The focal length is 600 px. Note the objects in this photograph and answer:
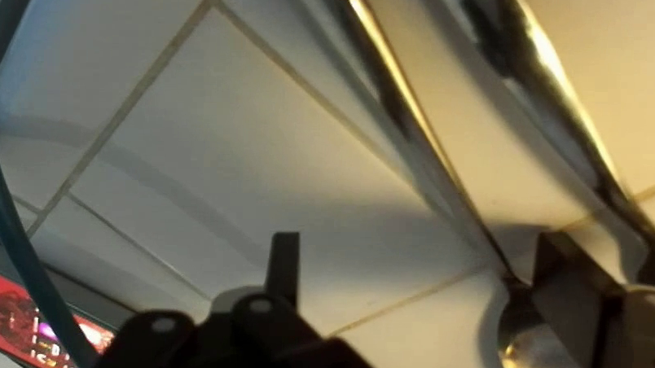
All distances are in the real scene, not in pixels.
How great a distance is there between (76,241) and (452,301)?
15.1 cm

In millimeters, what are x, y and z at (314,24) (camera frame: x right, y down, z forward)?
(-3, -38, 143)

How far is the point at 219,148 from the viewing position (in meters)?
0.181

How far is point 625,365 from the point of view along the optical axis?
95 millimetres

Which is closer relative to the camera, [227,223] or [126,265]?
[227,223]

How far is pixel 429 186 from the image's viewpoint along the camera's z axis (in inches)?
6.53

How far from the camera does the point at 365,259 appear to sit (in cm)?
19.4

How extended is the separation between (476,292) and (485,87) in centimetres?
7.5

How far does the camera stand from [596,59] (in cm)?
13.1

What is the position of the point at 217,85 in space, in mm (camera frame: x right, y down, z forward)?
(-31, -27, 165)

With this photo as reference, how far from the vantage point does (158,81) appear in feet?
0.559

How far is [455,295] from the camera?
193mm

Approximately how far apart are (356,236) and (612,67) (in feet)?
0.289

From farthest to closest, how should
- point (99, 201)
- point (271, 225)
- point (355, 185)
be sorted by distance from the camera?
point (99, 201), point (271, 225), point (355, 185)

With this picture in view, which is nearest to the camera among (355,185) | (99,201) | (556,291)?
(556,291)

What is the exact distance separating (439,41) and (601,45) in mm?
34

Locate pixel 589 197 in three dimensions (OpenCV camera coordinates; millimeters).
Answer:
(66, 3, 153)

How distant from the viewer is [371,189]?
0.569 feet

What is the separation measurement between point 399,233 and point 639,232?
0.211 feet

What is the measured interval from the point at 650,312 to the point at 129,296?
0.204 m

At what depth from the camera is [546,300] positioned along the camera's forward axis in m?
0.160

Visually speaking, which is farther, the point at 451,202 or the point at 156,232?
the point at 156,232

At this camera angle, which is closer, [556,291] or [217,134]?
[556,291]
